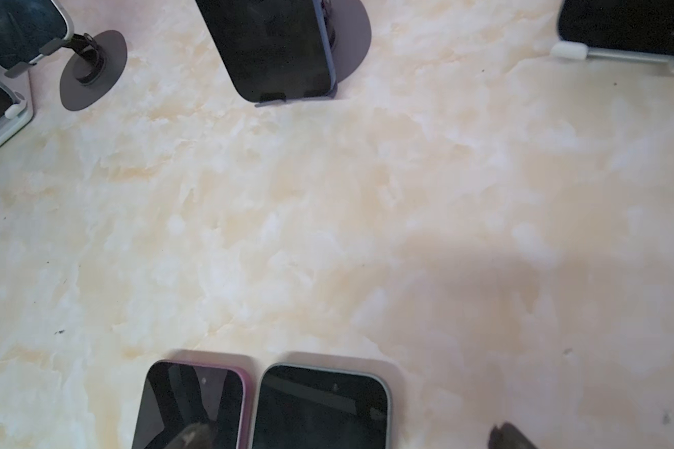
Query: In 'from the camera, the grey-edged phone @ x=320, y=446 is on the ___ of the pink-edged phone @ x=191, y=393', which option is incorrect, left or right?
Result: left
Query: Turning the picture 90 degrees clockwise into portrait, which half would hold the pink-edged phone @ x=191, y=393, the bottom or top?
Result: top
